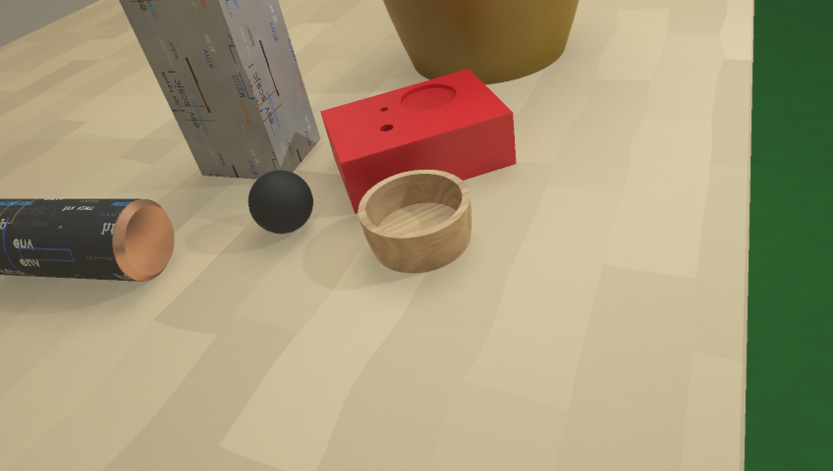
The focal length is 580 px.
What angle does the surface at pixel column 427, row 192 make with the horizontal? ~86°
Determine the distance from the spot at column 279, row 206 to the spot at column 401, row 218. ~3.1 inches
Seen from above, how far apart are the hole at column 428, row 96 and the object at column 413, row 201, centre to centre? ~4.5 inches
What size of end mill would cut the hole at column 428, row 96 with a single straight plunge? ~1.6 inches
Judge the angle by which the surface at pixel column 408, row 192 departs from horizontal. ~86°
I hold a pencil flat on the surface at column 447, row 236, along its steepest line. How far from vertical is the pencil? ~2°
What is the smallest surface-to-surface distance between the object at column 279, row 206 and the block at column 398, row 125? ~0.9 inches
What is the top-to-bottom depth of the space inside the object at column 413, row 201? ~0.9 inches
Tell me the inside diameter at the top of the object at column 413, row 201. ~2.3 inches
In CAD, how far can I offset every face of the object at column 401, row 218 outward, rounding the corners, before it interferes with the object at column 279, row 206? ~1.6 inches
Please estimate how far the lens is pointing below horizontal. ~39°
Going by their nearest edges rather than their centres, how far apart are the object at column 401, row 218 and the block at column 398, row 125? ~0.5 inches
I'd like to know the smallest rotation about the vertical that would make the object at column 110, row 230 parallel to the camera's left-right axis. ~13°
